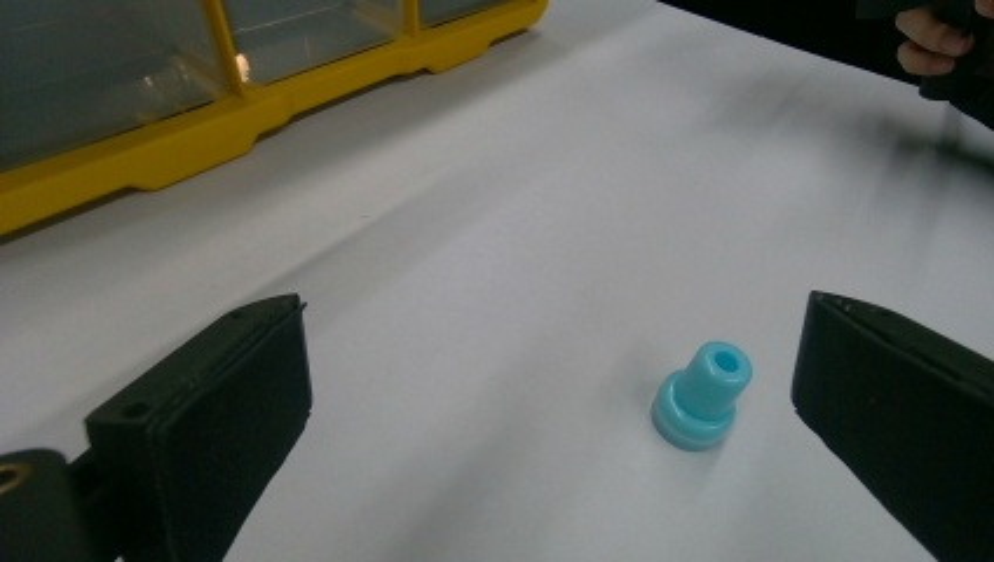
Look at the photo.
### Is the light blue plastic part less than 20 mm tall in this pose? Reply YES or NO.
NO

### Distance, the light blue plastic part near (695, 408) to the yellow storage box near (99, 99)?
267 mm

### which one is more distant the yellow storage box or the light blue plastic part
the yellow storage box

